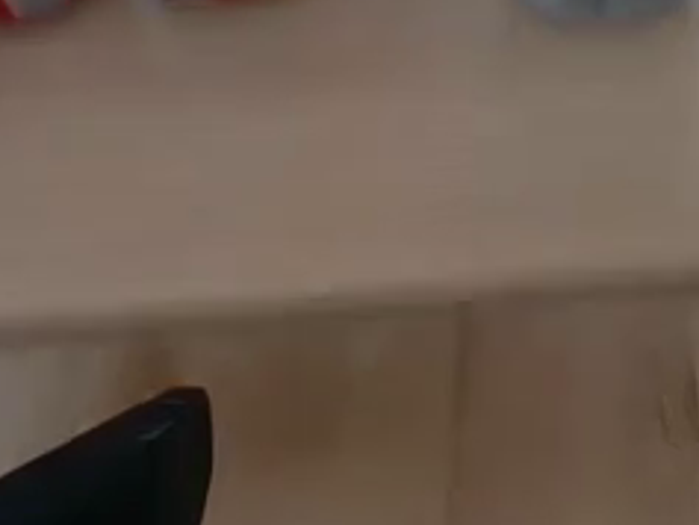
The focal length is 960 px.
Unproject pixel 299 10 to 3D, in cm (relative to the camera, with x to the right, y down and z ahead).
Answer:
(-1.5, -7.9, 30.3)

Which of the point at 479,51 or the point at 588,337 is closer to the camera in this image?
the point at 479,51

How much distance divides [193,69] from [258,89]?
0.94 inches

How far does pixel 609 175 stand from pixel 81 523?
0.191 meters

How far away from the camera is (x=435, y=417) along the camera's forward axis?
36.8cm

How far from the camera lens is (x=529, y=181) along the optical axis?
0.800ft

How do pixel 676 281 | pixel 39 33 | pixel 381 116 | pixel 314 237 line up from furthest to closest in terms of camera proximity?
pixel 39 33
pixel 381 116
pixel 314 237
pixel 676 281

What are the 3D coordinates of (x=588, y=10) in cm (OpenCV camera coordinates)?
(7.1, -7.4, 27.8)

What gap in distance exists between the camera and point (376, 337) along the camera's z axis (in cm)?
39.6

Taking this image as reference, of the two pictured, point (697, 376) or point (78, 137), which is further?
point (697, 376)

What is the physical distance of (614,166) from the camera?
242 millimetres

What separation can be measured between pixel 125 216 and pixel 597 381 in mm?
196

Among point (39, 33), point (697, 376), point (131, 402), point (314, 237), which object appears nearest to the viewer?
point (314, 237)

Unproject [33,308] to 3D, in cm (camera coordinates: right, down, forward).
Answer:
(-7.8, 1.1, 24.5)

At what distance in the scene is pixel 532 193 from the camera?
241 millimetres

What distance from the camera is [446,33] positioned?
286 millimetres

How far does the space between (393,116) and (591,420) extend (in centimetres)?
15.5

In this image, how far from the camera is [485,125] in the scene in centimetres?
25.9

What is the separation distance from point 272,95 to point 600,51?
3.74 inches

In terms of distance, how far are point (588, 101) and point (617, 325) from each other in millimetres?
145

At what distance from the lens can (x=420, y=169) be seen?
0.829ft

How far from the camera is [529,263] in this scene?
0.227 m

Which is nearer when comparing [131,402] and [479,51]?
[479,51]
